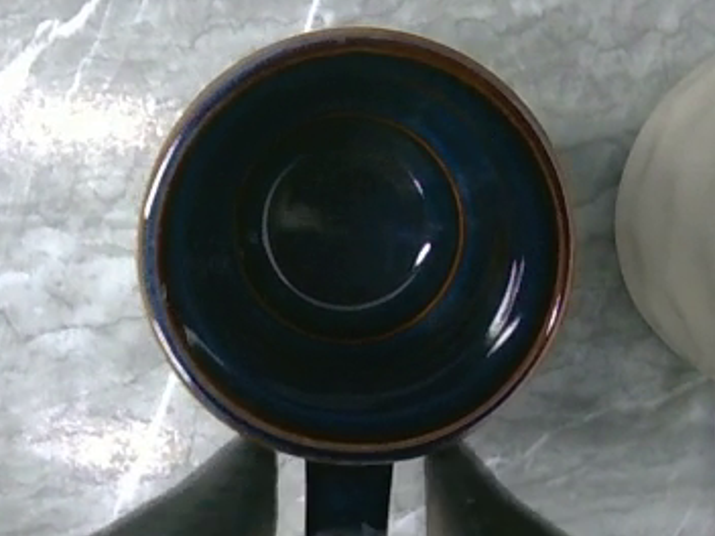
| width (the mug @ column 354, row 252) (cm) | 6 |
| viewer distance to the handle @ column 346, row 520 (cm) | 14 |
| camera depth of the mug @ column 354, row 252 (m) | 0.14 |
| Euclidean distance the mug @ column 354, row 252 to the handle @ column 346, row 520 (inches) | 2 |
